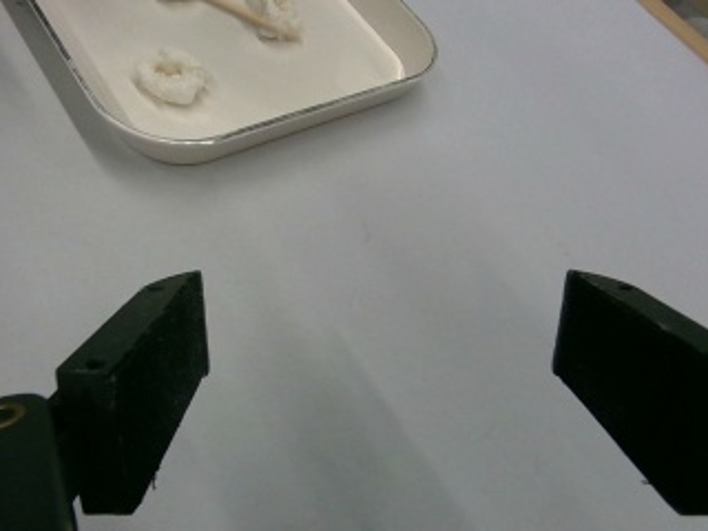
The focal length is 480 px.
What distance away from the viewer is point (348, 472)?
0.135 meters

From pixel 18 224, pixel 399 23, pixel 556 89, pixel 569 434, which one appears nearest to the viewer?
pixel 18 224

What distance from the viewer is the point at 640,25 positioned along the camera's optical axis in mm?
341

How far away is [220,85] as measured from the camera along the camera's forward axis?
0.188 metres

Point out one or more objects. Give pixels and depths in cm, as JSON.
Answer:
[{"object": "tray", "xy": [202, 151], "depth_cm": 15.7}]

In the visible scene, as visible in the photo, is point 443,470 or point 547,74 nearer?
point 443,470

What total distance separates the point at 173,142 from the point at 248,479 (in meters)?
0.101

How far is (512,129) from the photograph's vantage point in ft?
0.775

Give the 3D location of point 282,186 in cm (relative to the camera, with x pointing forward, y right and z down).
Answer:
(17.7, -2.7, -2.9)

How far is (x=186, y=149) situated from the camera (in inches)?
6.02

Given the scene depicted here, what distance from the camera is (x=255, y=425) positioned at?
5.23 inches

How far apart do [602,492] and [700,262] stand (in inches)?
5.31

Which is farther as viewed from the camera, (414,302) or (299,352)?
(414,302)

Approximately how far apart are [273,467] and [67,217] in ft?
0.320

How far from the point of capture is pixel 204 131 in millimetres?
174

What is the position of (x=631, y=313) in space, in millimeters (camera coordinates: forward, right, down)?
(81, 46, 8)

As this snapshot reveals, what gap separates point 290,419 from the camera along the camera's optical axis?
0.449ft

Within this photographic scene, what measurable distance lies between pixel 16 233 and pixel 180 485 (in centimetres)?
8.7
